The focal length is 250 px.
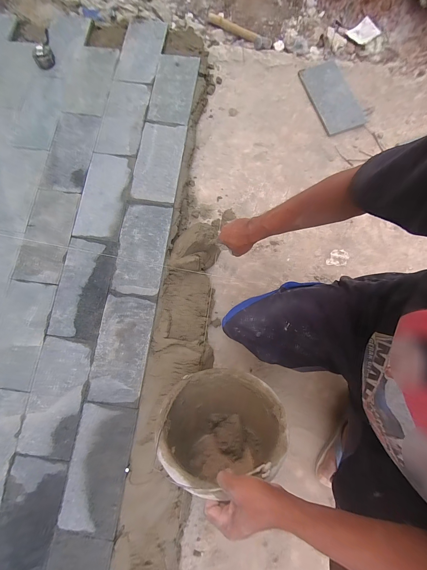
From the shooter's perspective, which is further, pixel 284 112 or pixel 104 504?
pixel 284 112

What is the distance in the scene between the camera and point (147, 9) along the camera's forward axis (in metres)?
1.121

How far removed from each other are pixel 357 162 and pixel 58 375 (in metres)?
1.174

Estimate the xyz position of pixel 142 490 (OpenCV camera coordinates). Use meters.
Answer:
(-0.183, 0.527, 0.630)

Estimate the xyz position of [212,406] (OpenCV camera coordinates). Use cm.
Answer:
(-0.3, 30.9, 62.2)

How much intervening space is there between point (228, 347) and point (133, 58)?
43.38 inches

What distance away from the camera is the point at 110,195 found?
2.595 ft

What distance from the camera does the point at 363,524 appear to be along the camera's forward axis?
0.318 m

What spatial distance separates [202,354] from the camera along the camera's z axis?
71.3 cm

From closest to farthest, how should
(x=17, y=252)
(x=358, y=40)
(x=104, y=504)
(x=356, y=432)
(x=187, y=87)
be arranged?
(x=356, y=432), (x=104, y=504), (x=17, y=252), (x=187, y=87), (x=358, y=40)

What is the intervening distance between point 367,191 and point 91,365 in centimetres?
73.8

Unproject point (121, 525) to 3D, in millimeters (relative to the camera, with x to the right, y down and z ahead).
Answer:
(-229, 598, 610)

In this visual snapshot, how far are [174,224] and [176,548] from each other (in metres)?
0.877

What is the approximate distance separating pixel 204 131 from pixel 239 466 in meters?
1.056

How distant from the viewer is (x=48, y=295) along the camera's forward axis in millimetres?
734

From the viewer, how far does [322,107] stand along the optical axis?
92.3cm

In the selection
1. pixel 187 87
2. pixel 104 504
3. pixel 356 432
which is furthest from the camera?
pixel 187 87

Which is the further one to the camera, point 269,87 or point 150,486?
point 269,87

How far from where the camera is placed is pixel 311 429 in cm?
70.6

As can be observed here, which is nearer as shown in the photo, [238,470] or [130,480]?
[238,470]

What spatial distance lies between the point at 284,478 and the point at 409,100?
1.372 metres

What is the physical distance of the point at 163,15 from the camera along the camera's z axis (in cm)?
111.8

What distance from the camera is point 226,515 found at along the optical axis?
1.168 ft
